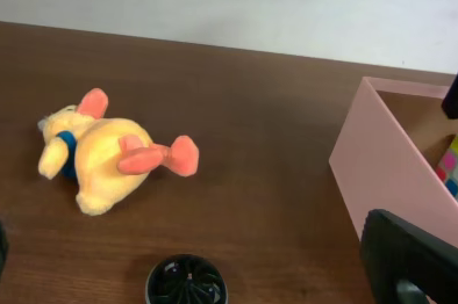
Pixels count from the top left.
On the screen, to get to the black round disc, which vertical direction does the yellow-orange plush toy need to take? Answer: Down.
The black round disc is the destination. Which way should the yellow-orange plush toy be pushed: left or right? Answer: Right.
